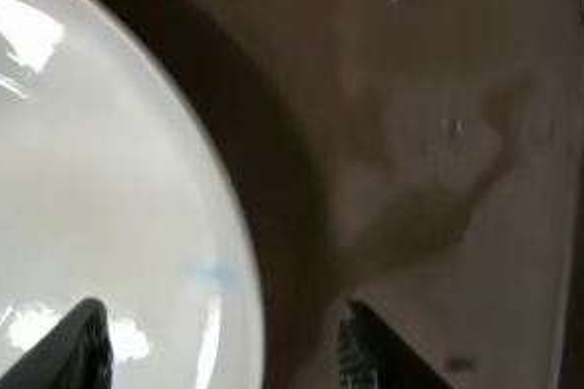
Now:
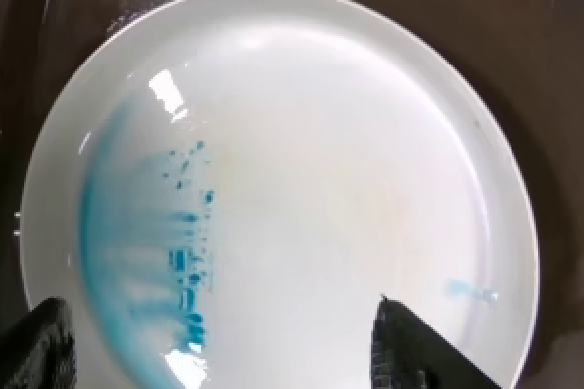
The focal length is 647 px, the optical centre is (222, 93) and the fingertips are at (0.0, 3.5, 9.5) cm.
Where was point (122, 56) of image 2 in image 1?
out of view
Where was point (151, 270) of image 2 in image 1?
out of view
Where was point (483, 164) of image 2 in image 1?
[164, 109]
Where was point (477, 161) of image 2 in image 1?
[158, 106]
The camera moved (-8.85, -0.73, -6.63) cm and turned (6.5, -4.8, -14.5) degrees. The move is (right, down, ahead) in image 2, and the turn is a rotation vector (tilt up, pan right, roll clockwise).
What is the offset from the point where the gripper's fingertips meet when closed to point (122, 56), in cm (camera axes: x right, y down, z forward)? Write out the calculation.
In image 1: out of view, so can't triangulate
Estimated depth ≈ 25.1 cm
Right of the camera = (x - centre x) * depth / focal length = (122 - 222) * 25.1 / 647 = -3.9 cm
Down from the camera = (y - centre y) * depth / focal length = (56 - 93) * 25.1 / 647 = -1.4 cm
Offset = (right, down, depth) - fingertips = (-3.9, -1.4, 25.1) - (0.0, 3.5, 9.5) = (-3.9, -4.9, 15.6) cm
Between the fingers? no
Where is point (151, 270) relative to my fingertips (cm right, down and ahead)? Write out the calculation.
In image 1: out of view, so can't triangulate
Estimated depth ≈ 25.6 cm
Right of the camera = (x - centre x) * depth / focal length = (151 - 222) * 25.6 / 647 = -2.8 cm
Down from the camera = (y - centre y) * depth / focal length = (270 - 93) * 25.6 / 647 = 7.0 cm
Offset = (right, down, depth) - fingertips = (-2.8, 7.0, 25.6) - (0.0, 3.5, 9.5) = (-2.8, 3.5, 16.1) cm
Between the fingers? no
